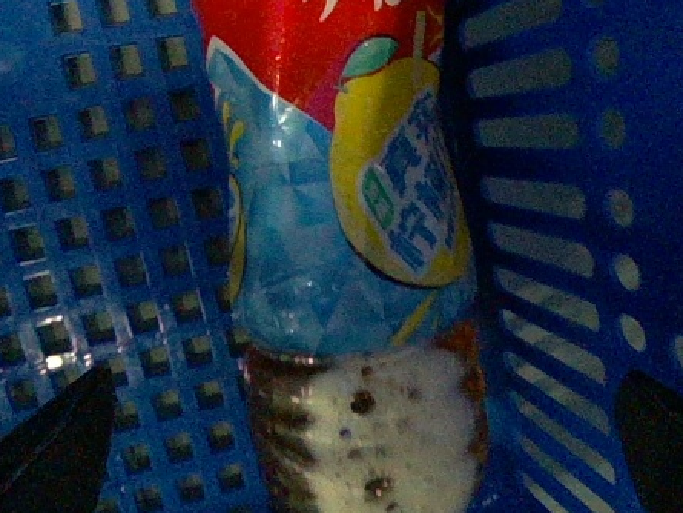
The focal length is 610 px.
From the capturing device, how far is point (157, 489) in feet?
0.611

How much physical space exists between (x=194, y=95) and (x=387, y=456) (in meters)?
0.110

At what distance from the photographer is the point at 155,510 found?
7.38 inches

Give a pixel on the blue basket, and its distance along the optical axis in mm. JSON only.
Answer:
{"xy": [3, 186], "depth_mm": 167}

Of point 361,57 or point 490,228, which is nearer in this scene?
point 361,57

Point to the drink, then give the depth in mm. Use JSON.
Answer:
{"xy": [339, 186], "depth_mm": 130}

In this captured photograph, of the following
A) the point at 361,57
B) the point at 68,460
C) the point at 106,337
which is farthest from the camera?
the point at 106,337

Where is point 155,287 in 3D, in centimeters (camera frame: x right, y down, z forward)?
(-5.5, 0.9, 17.7)

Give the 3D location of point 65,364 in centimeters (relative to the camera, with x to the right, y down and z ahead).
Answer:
(-8.1, 3.2, 17.6)

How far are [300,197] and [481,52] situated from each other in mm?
67

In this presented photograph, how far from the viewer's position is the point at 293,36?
12.5 cm

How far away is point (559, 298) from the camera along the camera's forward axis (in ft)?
0.514

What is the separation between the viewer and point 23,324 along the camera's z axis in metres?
0.172

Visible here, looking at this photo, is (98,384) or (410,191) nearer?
(98,384)

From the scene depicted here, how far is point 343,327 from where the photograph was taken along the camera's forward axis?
13.4 cm

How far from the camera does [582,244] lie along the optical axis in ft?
0.465

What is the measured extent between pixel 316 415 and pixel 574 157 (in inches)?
3.18

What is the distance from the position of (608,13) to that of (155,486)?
173 mm

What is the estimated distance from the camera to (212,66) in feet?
0.456
